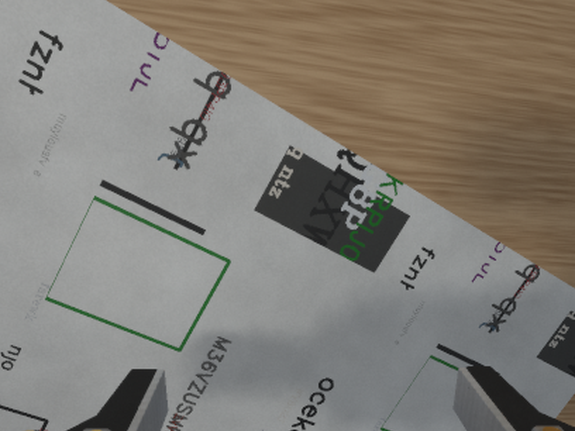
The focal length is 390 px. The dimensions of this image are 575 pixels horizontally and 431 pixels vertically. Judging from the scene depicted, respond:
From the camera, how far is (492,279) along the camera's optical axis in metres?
0.16

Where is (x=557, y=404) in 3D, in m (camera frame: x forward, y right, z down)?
(0.183, 0.127, 0.090)

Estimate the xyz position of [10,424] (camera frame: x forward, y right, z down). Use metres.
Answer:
(0.135, -0.101, 0.076)

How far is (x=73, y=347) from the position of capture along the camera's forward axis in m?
0.13

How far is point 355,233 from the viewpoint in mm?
143

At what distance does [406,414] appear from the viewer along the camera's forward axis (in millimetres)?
168

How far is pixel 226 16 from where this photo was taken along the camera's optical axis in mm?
119

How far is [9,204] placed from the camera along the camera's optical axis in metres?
0.12

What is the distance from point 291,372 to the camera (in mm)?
152

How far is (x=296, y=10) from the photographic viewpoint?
4.82 inches

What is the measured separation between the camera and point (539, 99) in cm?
14.5
